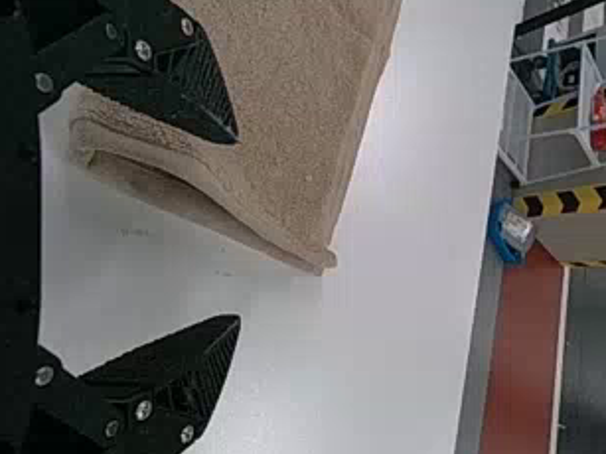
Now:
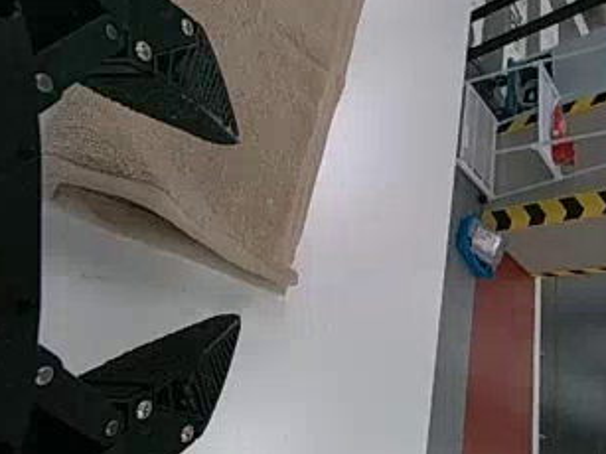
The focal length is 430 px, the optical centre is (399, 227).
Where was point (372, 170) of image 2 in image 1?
[414, 142]
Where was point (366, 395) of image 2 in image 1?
[400, 373]
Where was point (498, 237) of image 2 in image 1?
[529, 224]
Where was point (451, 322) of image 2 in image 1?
[476, 307]
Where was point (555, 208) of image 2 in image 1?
[590, 196]
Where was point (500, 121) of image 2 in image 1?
[537, 104]
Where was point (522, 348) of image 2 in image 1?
[546, 337]
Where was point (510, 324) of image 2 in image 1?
[535, 313]
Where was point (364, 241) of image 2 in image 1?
[404, 216]
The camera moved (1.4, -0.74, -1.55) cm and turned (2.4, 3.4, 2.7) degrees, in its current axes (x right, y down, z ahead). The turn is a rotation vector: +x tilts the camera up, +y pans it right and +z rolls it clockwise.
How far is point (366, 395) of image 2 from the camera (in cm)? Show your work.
In image 1: (400, 373)
Lens distortion: small
Without the rotation = (400, 373) rotated by (-2.4, -3.4, -2.7) degrees = (382, 394)
Parallax in x = 382 - 366 = 16 px
Pixels from centre = 382 - 399 = -17 px
Depth = (focal length × move right - pixels from centre × move ahead) / parallax = (430 × 1.4 - (-17) × (-1.55)) / 16 = (602 - 26.35) / 16 = 575.65 / 16 = 36.0 cm
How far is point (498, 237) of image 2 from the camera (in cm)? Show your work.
In image 1: (529, 224)
Lens distortion: small
Without the rotation = (529, 224) rotated by (-2.4, -3.4, -2.7) degrees = (502, 236)
Parallax in x = 502 - 498 = 4 px, too small to triangulate
Depth ≈ 223.3 cm
